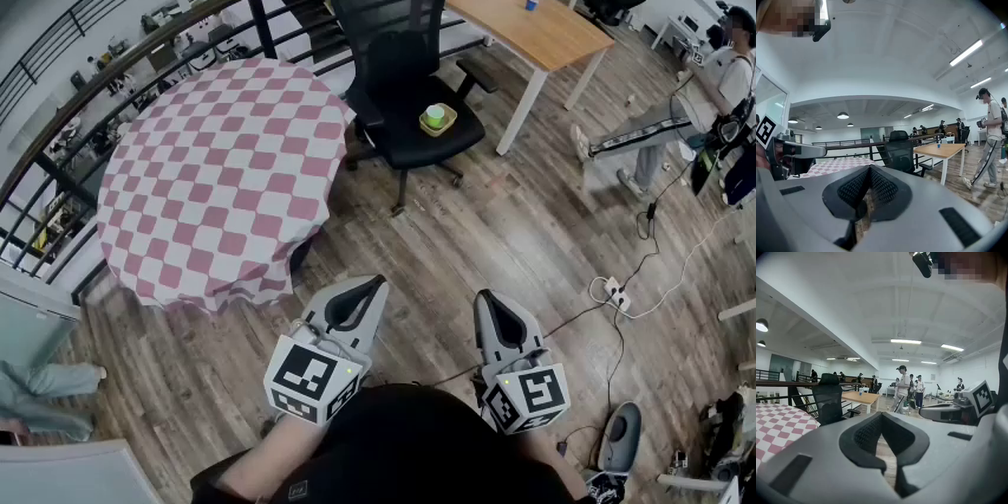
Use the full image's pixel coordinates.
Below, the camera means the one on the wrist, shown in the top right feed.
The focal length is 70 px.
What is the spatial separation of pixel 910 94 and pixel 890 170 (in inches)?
77.14

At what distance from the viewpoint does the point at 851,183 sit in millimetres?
62

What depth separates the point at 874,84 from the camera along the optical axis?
144.5 centimetres

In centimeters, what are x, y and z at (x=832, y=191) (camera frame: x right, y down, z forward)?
(-3.8, 5.4, 3.9)

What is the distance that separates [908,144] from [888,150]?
0.306m

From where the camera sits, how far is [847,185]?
0.184 feet

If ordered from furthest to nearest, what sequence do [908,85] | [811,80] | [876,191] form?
[908,85] → [811,80] → [876,191]

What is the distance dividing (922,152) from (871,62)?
2.136m

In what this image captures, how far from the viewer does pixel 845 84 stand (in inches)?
49.31

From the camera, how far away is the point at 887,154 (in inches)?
39.44

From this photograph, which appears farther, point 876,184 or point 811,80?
point 811,80

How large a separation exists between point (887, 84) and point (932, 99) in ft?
4.991

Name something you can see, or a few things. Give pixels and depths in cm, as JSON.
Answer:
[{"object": "chair", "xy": [900, 148], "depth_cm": 104.3}]

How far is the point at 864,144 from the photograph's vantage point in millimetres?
1378

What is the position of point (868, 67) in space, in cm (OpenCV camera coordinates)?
(-25.6, -132.7, 140.0)

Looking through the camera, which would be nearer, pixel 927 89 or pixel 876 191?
pixel 876 191

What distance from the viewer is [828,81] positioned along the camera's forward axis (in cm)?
114.5

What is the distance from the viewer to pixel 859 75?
1348 millimetres
